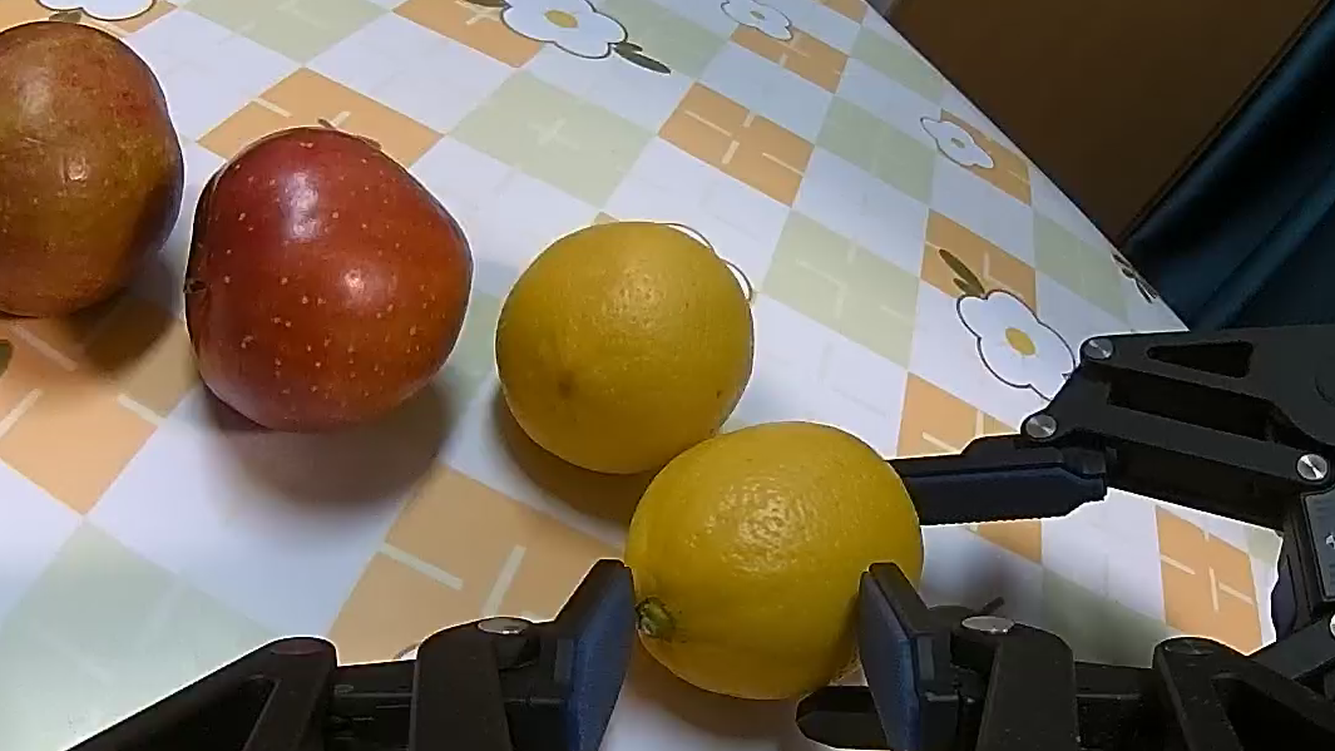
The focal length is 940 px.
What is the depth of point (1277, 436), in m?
0.18
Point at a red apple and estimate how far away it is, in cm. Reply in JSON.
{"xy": [324, 294], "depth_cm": 15.2}
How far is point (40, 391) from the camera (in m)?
0.16
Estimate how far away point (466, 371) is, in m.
0.22
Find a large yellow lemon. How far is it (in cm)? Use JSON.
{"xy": [756, 537], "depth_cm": 16.2}
